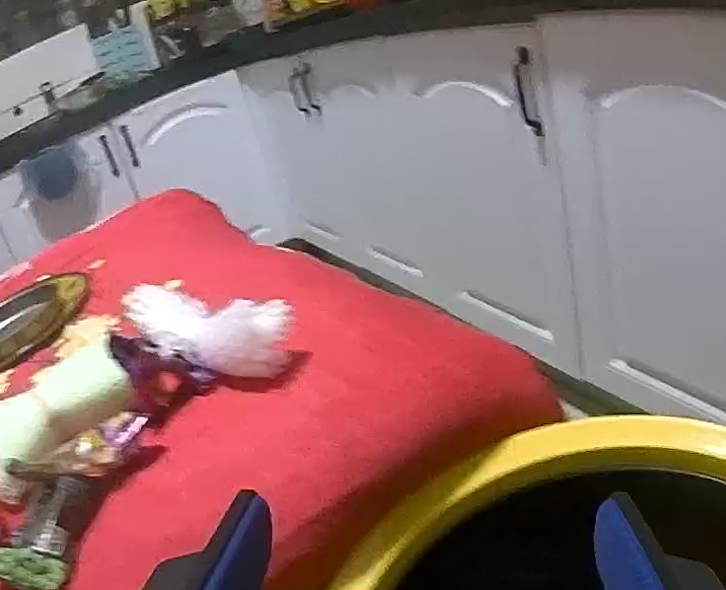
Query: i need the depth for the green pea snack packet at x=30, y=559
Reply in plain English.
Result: Close to 0.233 m.
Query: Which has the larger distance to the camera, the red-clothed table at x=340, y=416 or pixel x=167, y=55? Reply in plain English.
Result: Pixel x=167, y=55 is deeper.
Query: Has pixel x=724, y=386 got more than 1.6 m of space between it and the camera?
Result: nope
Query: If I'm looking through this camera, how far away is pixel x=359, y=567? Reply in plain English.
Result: Close to 0.272 m.
